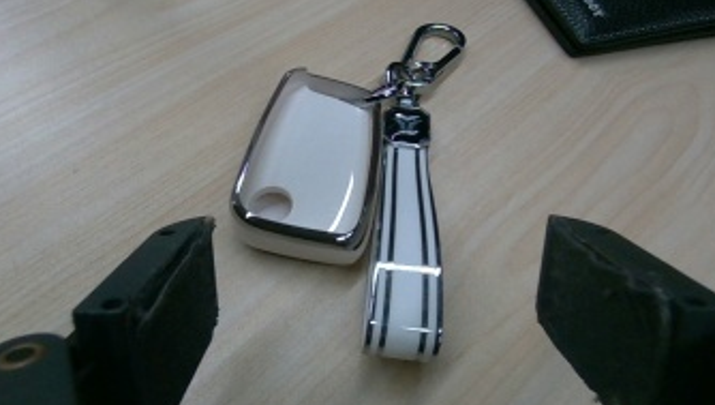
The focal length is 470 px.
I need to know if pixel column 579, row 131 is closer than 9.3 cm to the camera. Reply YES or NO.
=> NO
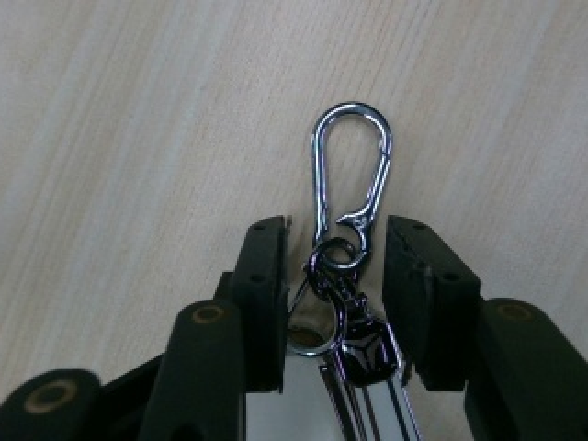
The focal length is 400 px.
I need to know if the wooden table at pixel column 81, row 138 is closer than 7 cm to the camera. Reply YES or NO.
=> NO
